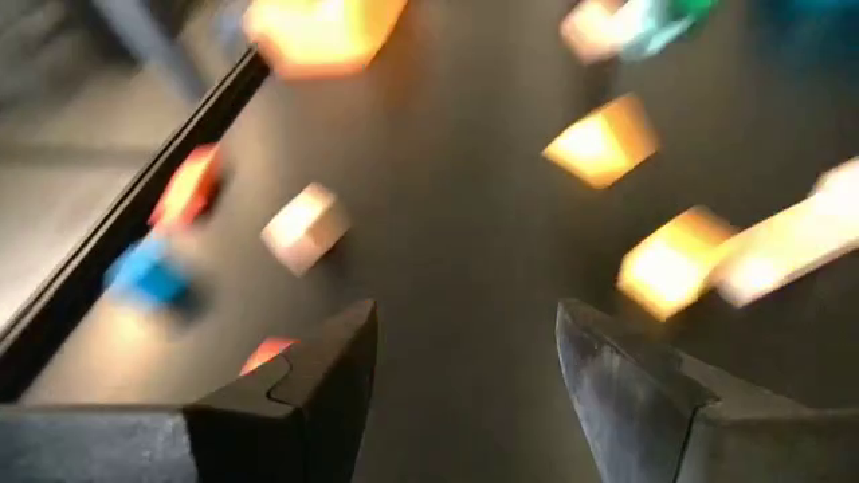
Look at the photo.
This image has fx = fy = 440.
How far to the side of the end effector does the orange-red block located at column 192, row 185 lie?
left 0.212 metres
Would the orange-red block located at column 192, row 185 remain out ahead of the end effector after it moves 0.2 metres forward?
yep
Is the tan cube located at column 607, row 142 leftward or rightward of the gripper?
right
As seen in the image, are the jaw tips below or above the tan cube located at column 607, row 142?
below
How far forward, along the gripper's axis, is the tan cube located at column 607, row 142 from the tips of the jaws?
~0.196 metres
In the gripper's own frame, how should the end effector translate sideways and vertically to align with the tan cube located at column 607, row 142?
right 0.105 metres, up 0.021 metres
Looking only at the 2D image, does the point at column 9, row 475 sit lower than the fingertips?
yep
